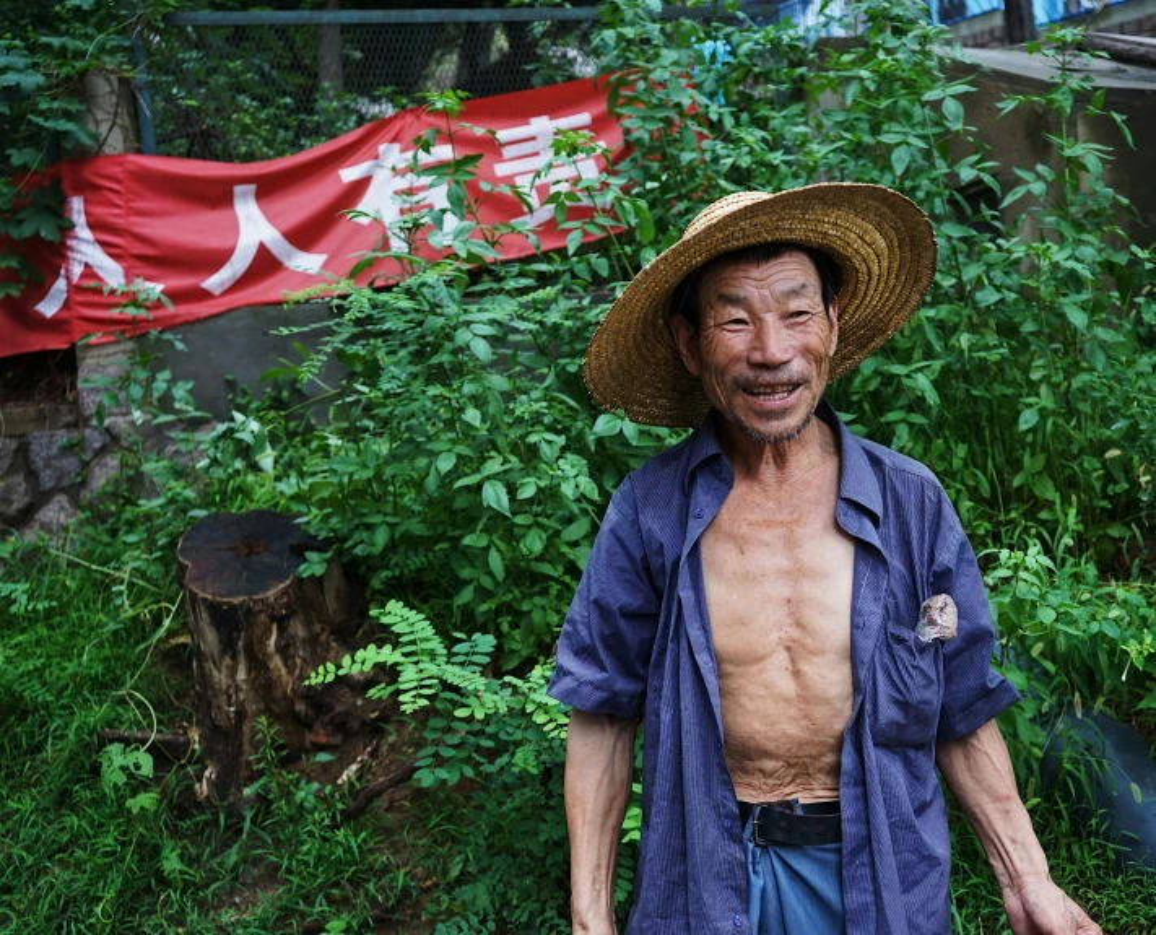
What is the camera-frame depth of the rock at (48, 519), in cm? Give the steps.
Edge pixels: (24, 540), (68, 496)
Physical size across the view ~ 30.3 cm
Size in pixels = sqrt((68 - 24)**2 + (540 - 496)**2) = 62 px
Focal length ~ 1220 px
Distance from the camera = focal length * physical size / size in pixels = 1220 * 30.3 / 62 = 596.2 cm
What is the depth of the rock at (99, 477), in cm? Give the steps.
Edge pixels: (79, 496), (120, 457)
Physical size across the view ~ 27.6 cm
Size in pixels = sqrt((120 - 79)**2 + (496 - 457)**2) = 57 px
Distance from the camera = focal length * physical size / size in pixels = 1220 * 27.6 / 57 = 590.7 cm
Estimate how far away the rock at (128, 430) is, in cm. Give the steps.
Edge pixels: (108, 433), (152, 429)
Physical size across the view ~ 21.7 cm
Size in pixels = sqrt((152 - 108)**2 + (433 - 429)**2) = 44 px
Distance from the camera = focal length * physical size / size in pixels = 1220 * 21.7 / 44 = 601.7 cm
